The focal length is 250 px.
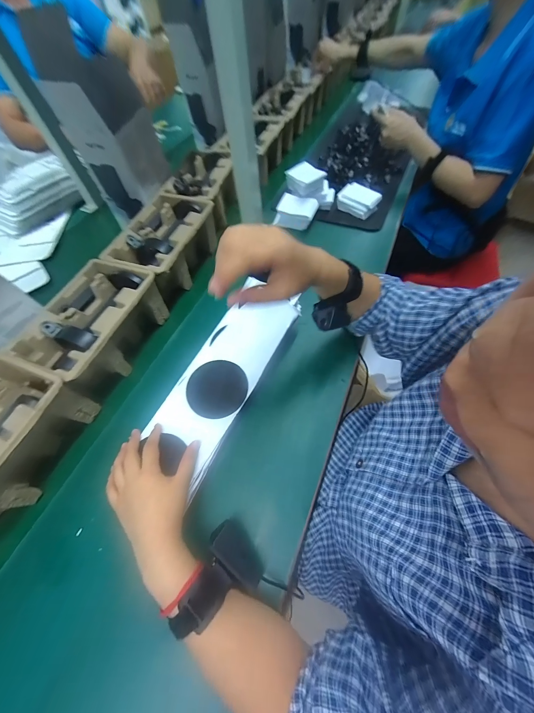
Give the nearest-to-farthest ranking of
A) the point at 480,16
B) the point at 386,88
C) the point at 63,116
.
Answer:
the point at 63,116 < the point at 480,16 < the point at 386,88

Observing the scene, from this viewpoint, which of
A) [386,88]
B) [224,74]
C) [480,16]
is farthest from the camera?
[386,88]

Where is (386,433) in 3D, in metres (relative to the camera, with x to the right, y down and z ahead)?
(0.157, 0.101, 0.326)

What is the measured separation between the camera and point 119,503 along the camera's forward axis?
0.967ft

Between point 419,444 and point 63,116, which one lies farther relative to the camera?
point 63,116

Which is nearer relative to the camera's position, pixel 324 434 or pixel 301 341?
pixel 324 434

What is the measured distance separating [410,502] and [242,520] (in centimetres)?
22.0

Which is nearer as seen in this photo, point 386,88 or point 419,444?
point 419,444

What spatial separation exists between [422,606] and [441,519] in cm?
6.5

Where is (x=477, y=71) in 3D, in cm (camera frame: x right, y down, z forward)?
(44.7, -60.4, 52.7)

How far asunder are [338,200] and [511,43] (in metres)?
0.38

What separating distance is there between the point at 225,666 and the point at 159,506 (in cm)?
16.0

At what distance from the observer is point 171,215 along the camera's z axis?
21.73 inches

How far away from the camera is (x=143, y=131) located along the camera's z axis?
1.754 feet

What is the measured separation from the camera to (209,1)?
1.102ft

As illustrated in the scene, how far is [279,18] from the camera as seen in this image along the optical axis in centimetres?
110.9

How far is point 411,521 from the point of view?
23.8 cm

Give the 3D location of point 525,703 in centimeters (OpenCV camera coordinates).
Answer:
(12.9, 17.2, 12.4)

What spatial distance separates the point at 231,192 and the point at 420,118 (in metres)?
0.87

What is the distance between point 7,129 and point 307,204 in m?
1.37

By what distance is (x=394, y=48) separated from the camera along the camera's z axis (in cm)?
78.8

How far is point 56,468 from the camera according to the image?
0.40 m

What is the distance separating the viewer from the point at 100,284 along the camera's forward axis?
45.9 cm
